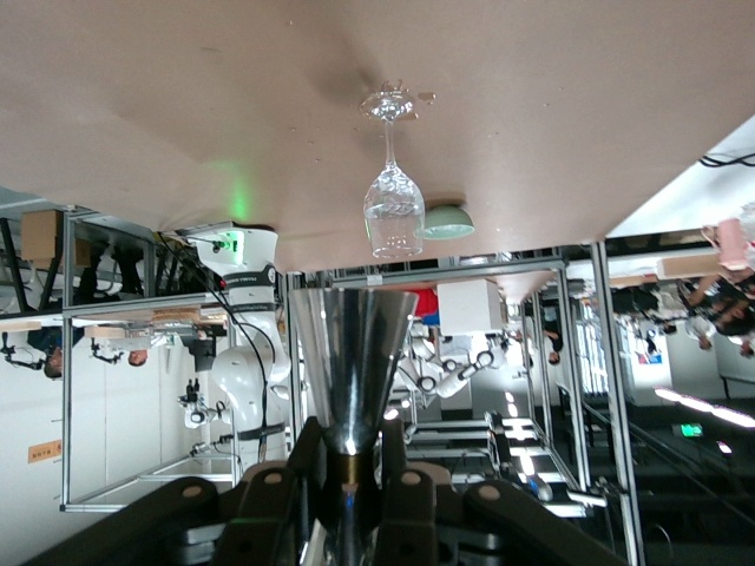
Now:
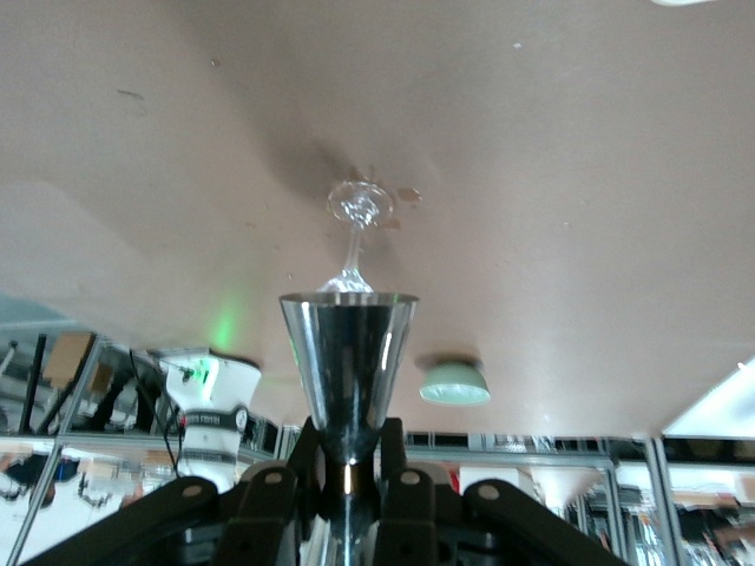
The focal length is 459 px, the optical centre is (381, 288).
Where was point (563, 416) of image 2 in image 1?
[528, 235]
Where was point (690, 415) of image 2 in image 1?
[628, 220]
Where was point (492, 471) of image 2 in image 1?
[465, 285]
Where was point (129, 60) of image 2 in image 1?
[215, 27]
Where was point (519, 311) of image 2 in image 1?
[502, 165]
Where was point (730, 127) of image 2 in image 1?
[670, 34]
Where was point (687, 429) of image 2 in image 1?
[625, 231]
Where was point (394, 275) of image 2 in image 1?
[405, 150]
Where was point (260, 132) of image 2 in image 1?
[314, 65]
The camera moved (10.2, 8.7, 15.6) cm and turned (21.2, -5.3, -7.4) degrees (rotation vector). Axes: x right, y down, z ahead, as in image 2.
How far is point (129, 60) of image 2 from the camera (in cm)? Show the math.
In image 1: (215, 27)
Lens distortion: small
With the camera's turn undone = (215, 27) rotated by (-21.2, 5.3, 7.4) degrees = (299, 210)
Disparity in x = 299 - 129 = 170 px
Pixels from centre = 299 - 381 = -82 px
Depth = (focal length · move right - pixels from centre · move ahead) / disparity = (459 · 10.2 - (-82) · 15.6) / 170 = (4681.8 - (-1279.2)) / 170 = 5961 / 170 = 35.1 cm
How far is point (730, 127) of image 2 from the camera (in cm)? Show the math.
In image 1: (670, 34)
Lens distortion: small
With the camera's turn undone = (670, 34) rotated by (-21.2, 5.3, 7.4) degrees = (715, 254)
Disparity in y = 254 - 127 = 127 px
Pixels from centre = 254 - 288 = -34 px
Depth = (focal length · move down - pixels from centre · move ahead) / disparity = (459 · 8.7 - (-34) · 15.6) / 127 = (3993.3 - (-530.4)) / 127 = 4523.7 / 127 = 35.6 cm
